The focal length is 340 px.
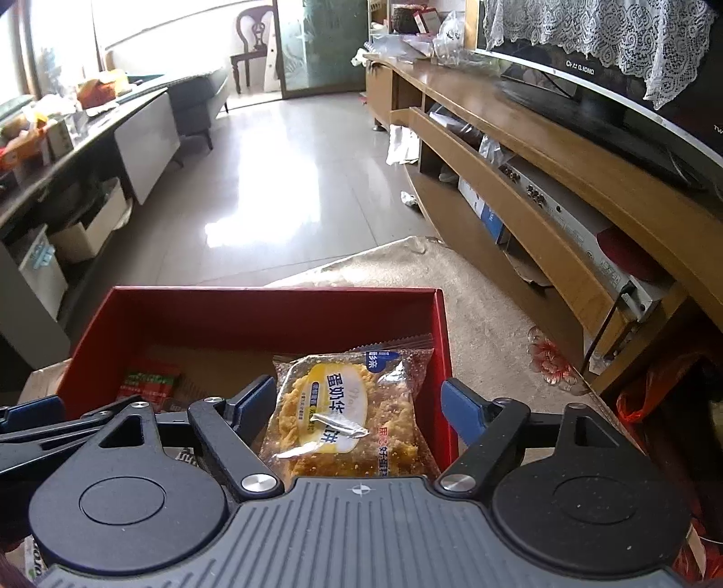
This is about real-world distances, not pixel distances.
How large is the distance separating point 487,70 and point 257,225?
820mm

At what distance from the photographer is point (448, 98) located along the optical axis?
469 mm

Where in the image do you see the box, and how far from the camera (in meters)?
(253, 310), 0.239 meters

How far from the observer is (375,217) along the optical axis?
89.8 cm

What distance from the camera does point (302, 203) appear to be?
97.1 centimetres

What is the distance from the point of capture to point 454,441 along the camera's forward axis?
0.503ft

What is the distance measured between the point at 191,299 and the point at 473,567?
25.1cm

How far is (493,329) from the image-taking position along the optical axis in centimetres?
27.8

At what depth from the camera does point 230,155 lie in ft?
4.302

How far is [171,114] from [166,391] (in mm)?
1367

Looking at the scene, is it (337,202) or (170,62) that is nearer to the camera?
(337,202)

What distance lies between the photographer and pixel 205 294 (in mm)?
232

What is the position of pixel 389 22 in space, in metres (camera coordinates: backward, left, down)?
(-1.090, -0.123, -1.244)

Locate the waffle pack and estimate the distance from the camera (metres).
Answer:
[348, 412], 0.163 metres

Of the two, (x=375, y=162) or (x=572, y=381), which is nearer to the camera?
(x=572, y=381)

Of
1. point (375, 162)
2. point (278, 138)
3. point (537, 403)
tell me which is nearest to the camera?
point (537, 403)

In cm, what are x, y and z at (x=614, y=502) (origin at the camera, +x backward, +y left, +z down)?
(-4.1, -4.7, 3.6)

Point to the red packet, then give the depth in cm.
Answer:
(149, 385), 23.8 cm

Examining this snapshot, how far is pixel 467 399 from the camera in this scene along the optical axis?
0.105 metres

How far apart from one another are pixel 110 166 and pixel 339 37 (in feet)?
6.738
